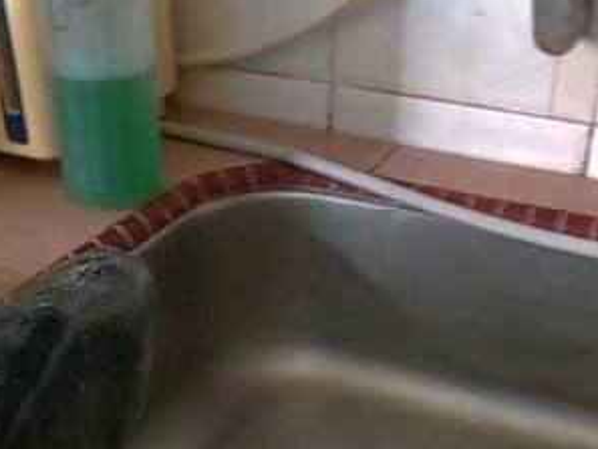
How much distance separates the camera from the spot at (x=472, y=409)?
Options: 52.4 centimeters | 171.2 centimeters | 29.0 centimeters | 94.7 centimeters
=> 52.4 centimeters
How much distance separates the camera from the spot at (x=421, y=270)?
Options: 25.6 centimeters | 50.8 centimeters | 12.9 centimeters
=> 50.8 centimeters
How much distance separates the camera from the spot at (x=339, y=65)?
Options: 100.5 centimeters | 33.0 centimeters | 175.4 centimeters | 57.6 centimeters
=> 57.6 centimeters
